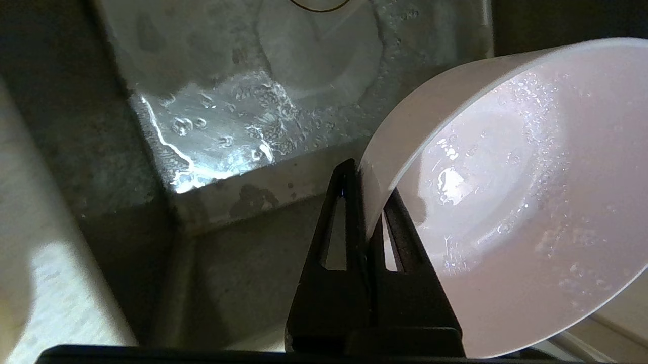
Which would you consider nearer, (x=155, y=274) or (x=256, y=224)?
(x=155, y=274)

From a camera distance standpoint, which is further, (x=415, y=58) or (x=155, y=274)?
(x=415, y=58)

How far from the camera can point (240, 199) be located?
0.396 meters

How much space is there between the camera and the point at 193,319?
246 mm

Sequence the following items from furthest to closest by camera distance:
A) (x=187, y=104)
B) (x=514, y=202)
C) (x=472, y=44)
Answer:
(x=472, y=44)
(x=187, y=104)
(x=514, y=202)

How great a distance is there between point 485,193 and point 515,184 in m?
0.015

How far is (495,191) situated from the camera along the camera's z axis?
6.53 inches

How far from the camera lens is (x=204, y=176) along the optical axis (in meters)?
0.377

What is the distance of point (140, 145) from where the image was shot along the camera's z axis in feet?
1.101

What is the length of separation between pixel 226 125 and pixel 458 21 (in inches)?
13.27

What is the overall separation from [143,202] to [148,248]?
0.046m

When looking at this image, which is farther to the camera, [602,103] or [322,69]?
[322,69]

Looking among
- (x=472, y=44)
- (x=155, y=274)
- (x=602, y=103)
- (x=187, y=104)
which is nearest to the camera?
(x=602, y=103)

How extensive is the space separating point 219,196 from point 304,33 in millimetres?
213

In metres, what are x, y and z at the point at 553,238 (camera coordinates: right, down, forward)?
(0.109, 0.025, 0.157)

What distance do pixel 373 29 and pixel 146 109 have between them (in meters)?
0.279

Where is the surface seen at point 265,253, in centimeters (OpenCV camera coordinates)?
(-5.8, 6.5, 31.9)

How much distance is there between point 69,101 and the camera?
0.698ft

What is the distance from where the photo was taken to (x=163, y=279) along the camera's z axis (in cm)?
28.1

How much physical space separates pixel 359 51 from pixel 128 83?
0.854ft

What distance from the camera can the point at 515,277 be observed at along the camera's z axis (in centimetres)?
16.0

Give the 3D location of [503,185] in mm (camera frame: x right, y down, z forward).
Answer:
(89, -1, 164)

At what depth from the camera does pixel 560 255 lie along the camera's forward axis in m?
0.155
